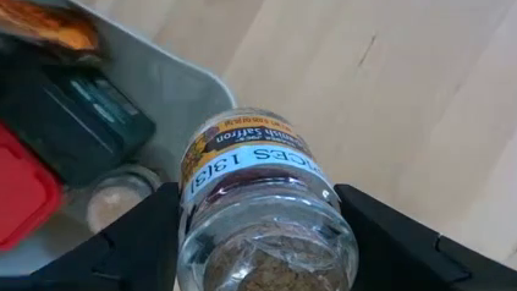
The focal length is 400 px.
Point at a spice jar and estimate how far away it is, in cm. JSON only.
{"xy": [268, 261], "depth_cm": 7.7}
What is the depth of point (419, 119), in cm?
26.2
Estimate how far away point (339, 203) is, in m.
0.092
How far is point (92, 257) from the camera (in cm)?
6.5
